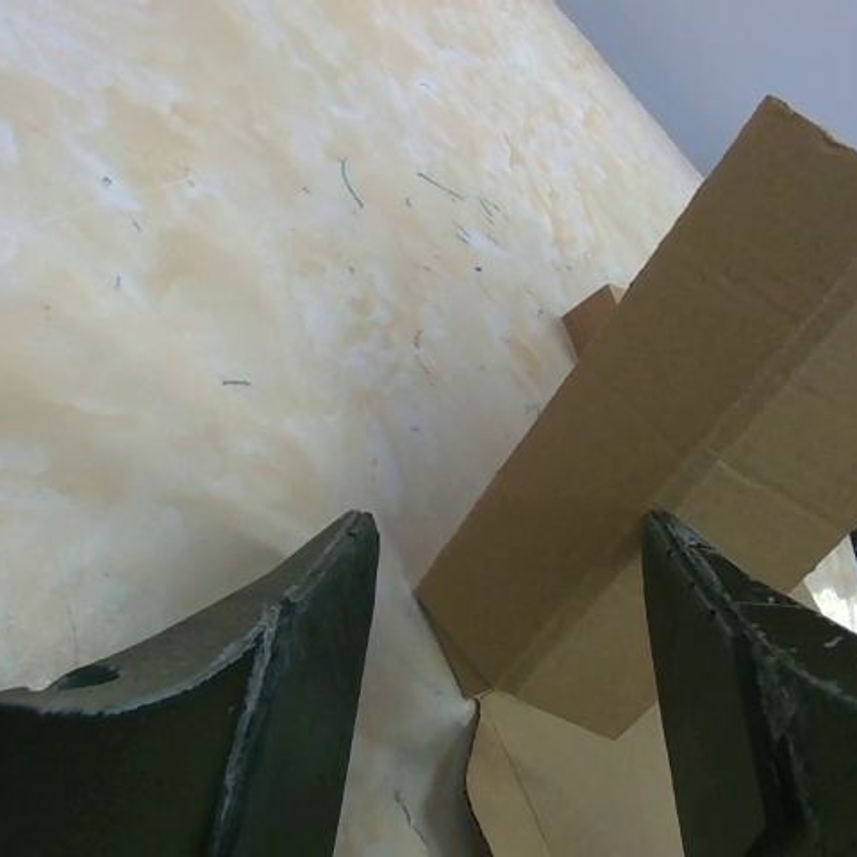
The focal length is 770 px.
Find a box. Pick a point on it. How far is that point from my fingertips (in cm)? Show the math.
Where the fingertips would meet: pixel (507, 529), depth: about 14.9 cm
Box: pixel (813, 322), depth: about 12.8 cm
Ahead = object depth - fingertip depth = 12.8 - 14.9 = -2.1 cm
Right of the fingertips: about 5.1 cm
Down from the fingertips: about -3.7 cm
Total distance = sqrt(ahead^2 + right^2 + down^2) = sqrt((-2.1)^2 + 5.1^2 + (-3.7)^2) = 6.6 cm
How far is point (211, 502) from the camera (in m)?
0.158
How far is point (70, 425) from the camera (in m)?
0.144
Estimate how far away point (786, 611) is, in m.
0.094
